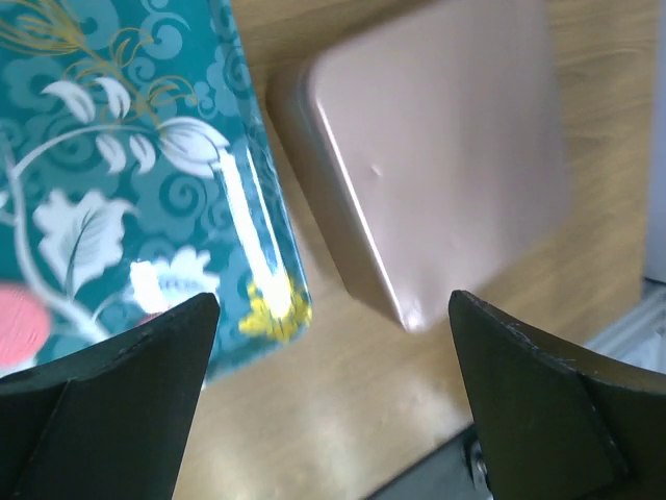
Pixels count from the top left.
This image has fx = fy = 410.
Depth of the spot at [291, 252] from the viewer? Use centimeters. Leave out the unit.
27.0
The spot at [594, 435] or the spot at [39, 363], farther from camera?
spot at [39, 363]
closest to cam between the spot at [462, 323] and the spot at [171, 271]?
spot at [462, 323]
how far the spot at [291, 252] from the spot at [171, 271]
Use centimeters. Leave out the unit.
7.5
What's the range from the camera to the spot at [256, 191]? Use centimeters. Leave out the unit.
25.9
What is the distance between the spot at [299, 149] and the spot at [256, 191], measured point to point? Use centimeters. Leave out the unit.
4.0
